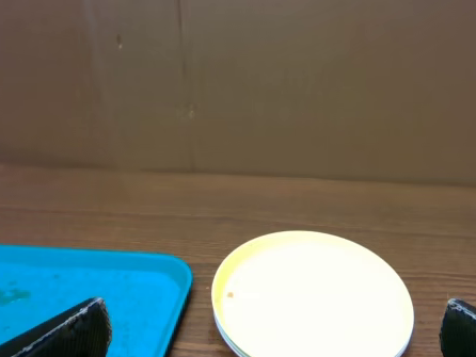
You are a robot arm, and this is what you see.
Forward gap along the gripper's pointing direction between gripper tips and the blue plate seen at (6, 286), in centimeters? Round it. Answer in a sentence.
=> The approach-axis offset between the TCP and the blue plate seen at (6, 286) is 21 cm.
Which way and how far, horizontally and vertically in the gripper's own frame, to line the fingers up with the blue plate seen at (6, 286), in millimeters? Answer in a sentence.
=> To line the gripper up with the blue plate seen at (6, 286) in its own frame, it should move 279 mm left and 168 mm down.
